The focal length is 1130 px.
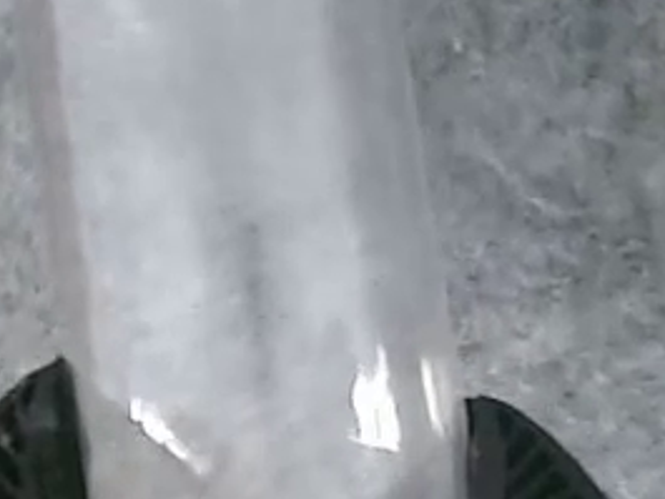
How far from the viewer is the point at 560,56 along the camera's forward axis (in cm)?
15.0

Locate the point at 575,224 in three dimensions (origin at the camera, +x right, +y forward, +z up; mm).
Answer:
(33, 153, 3)

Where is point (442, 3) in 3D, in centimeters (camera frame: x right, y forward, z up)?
(1.5, 15.2, 3.3)

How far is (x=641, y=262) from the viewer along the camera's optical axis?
0.497 feet

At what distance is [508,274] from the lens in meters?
0.156

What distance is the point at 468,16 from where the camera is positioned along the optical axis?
15.2cm

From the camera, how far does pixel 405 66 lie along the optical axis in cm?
14.7

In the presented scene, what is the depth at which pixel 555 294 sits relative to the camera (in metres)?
0.155

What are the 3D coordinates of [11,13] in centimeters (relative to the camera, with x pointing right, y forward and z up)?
(-4.8, 16.6, 3.5)

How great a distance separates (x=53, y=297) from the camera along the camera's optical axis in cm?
17.1

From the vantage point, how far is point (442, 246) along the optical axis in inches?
6.19

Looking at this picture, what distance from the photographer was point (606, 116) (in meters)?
0.150
